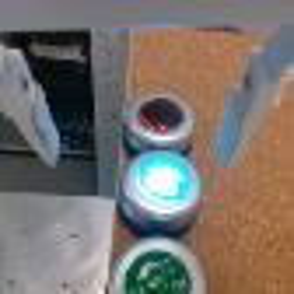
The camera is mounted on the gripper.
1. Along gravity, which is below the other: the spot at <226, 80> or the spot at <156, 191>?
spot at <226, 80>
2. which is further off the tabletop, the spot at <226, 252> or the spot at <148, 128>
spot at <148, 128>
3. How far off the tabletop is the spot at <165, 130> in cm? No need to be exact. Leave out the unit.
4
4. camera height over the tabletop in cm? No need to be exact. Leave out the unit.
28
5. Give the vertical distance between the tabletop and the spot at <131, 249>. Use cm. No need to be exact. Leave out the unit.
4
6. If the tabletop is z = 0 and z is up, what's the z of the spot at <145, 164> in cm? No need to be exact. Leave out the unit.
5
